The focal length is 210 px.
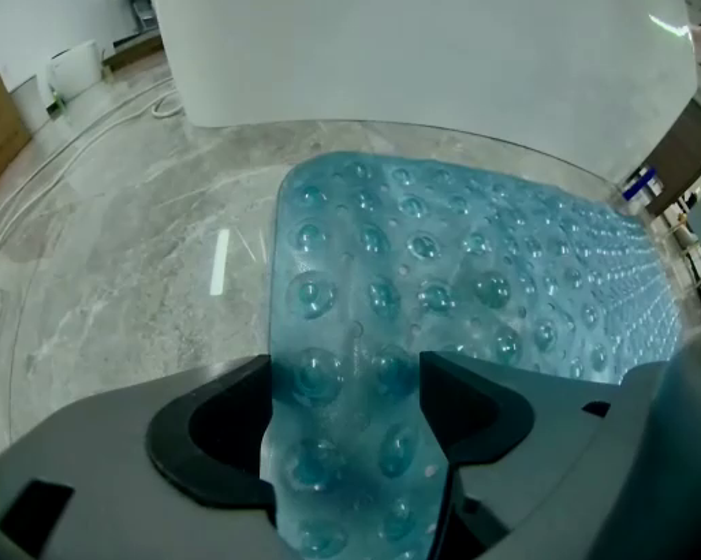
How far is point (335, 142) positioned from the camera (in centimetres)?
19.5

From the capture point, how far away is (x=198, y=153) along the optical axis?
166 mm

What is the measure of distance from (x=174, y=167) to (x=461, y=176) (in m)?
0.306

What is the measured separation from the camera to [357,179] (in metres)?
0.148

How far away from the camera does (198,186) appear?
0.149 m

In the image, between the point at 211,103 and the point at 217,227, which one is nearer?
the point at 217,227

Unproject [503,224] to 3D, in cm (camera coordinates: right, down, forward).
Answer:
(14.9, -5.0, 17.0)

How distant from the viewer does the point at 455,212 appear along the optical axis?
0.165 meters

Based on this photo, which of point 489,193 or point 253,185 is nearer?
point 253,185

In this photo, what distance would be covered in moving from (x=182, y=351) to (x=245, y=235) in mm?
89

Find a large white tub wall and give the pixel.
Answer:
(420, 17)

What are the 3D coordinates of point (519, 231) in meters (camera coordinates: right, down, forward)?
(0.171, -0.044, 0.171)

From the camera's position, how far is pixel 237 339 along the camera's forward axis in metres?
0.112

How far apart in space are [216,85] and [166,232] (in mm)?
177

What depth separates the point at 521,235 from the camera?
0.169 metres

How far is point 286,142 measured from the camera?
185 mm

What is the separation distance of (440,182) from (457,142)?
13.1cm

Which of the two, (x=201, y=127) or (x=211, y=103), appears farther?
(x=201, y=127)
